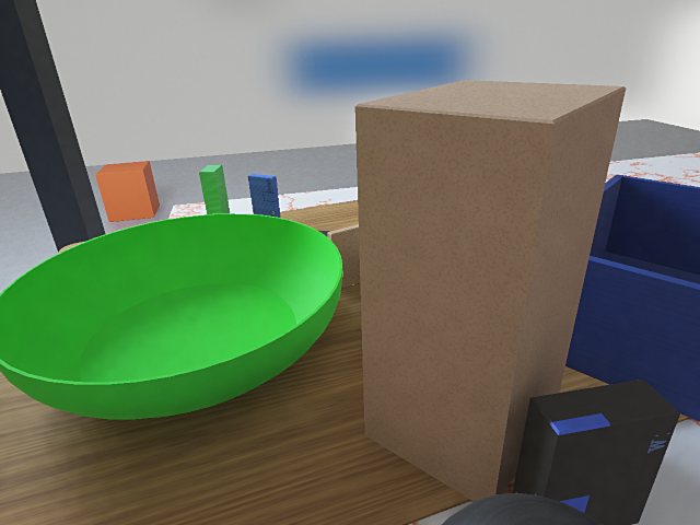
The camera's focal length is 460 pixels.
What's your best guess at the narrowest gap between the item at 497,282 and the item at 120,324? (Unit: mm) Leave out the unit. 40
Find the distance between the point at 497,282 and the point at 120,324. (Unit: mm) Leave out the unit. 279
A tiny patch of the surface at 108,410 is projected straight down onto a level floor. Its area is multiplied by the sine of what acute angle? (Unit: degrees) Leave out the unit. 22
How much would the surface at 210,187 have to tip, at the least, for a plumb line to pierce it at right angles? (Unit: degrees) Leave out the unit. 90
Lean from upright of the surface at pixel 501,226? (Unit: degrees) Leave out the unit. 0
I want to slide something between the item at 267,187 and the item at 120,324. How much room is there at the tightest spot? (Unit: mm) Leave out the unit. 95
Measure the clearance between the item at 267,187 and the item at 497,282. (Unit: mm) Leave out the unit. 260
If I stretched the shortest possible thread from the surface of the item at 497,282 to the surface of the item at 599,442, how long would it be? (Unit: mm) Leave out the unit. 4
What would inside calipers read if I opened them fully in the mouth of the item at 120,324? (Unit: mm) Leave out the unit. 205
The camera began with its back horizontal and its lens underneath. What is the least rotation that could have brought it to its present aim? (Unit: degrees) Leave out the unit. 63
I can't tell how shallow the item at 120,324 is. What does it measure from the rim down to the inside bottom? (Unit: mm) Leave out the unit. 48
